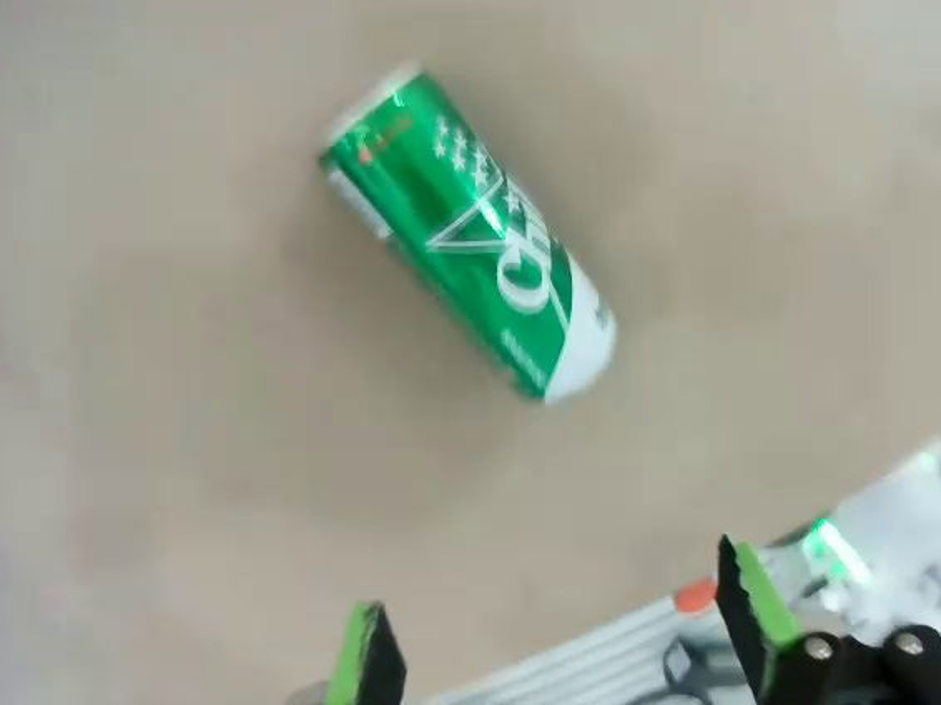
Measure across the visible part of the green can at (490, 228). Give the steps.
True span ≈ 4.7 cm
Endpoints: (426, 282), (528, 198)
Span in the image = sqrt((528 - 426)^2 + (282 - 198)^2) = 132 px
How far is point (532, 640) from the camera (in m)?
0.37
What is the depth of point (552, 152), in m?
0.23
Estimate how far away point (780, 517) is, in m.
0.36
